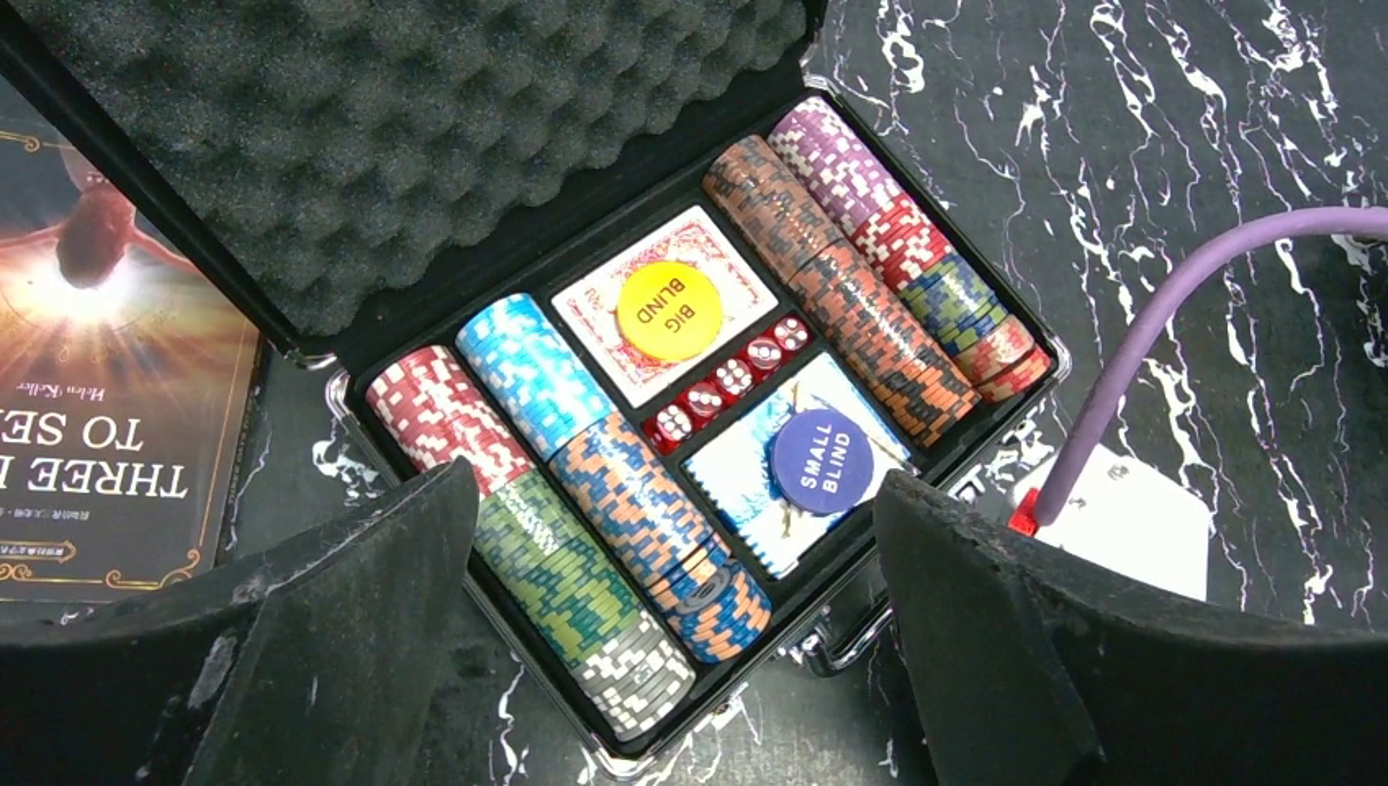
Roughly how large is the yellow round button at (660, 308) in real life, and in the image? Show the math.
True size ≈ 4.8 cm
Edge pixels: (618, 298), (720, 323)
Apparent size = √((720 − 618)² + (323 − 298)²) = 105 px
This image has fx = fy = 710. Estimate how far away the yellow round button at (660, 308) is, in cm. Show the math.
Depth = focal length × true size / apparent size = 710 × 4.8 / 105 = 32.5 cm
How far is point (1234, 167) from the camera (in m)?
0.457
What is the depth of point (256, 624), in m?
0.074
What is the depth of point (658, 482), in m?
0.296
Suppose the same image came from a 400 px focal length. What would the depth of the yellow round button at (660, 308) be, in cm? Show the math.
Depth = focal length × true size / apparent size = 400 × 4.8 / 105 = 18.3 cm
